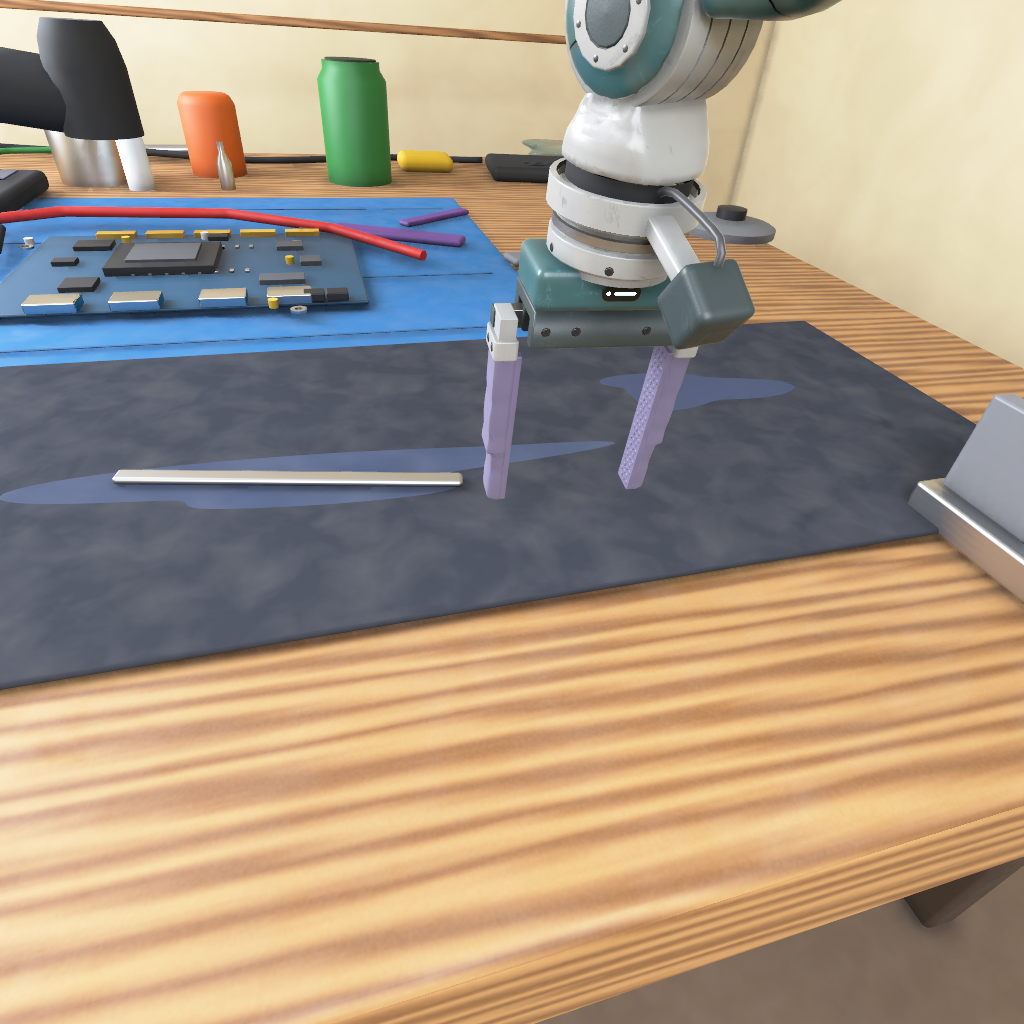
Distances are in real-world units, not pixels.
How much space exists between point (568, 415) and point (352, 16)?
84.09 inches

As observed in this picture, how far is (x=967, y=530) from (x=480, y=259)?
806 millimetres

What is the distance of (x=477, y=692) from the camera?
0.372 metres

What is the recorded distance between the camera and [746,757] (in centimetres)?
34.8

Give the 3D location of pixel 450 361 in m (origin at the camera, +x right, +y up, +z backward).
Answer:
(-0.071, 0.173, -0.716)

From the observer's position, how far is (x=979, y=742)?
1.195 ft

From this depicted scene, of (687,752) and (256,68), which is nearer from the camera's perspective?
(687,752)

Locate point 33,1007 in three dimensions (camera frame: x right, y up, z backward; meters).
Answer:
(-0.189, -0.196, -0.245)

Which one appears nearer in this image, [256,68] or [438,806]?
[438,806]

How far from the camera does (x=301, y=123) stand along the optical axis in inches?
84.98

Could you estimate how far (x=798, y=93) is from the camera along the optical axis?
7.546ft

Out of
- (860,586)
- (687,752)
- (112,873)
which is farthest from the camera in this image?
(860,586)

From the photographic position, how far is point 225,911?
275 millimetres

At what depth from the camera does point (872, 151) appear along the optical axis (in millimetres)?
2029

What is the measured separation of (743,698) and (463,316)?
0.619m

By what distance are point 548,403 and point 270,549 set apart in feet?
1.061

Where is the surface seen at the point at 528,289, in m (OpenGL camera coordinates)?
(0.008, 0.105, -0.294)

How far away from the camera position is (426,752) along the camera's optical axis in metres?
0.340

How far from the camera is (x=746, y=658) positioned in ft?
1.326

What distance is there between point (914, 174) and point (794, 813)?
2250mm

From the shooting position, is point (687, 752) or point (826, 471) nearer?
point (687, 752)

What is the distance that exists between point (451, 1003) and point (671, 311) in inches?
12.08

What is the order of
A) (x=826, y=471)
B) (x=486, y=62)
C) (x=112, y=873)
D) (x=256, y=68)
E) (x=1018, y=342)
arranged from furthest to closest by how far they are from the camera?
1. (x=486, y=62)
2. (x=256, y=68)
3. (x=1018, y=342)
4. (x=826, y=471)
5. (x=112, y=873)
